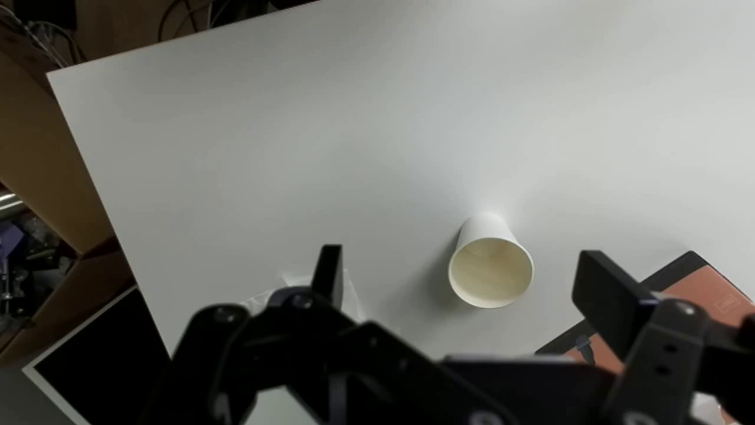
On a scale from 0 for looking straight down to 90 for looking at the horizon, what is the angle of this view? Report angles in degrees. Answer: 23
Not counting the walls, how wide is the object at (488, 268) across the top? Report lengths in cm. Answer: 8
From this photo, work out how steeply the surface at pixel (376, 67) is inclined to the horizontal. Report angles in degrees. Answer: 0
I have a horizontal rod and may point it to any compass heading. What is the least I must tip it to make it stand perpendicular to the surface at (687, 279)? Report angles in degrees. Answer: 1
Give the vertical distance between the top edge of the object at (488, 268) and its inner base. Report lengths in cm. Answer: 10
